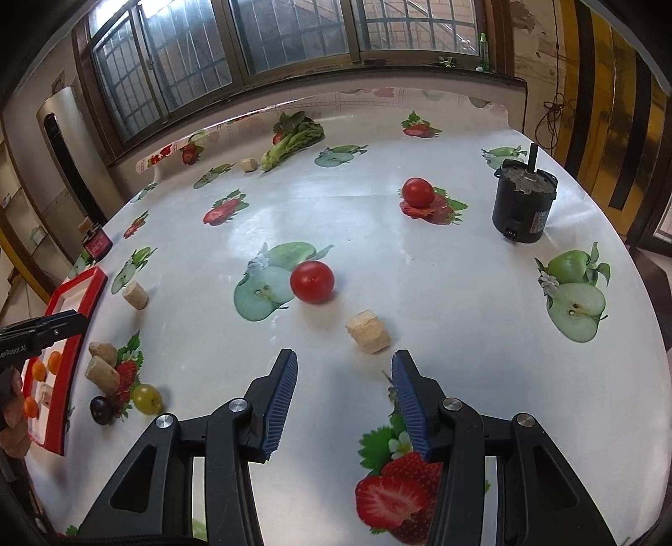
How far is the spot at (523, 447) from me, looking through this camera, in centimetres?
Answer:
about 5 centimetres
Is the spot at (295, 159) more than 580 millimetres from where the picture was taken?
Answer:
nope
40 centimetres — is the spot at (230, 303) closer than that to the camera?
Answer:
yep
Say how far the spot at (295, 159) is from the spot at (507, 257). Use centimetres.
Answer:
about 35 centimetres
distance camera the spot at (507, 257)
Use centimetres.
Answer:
about 20 centimetres
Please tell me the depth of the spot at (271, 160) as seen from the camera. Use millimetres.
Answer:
about 377 millimetres
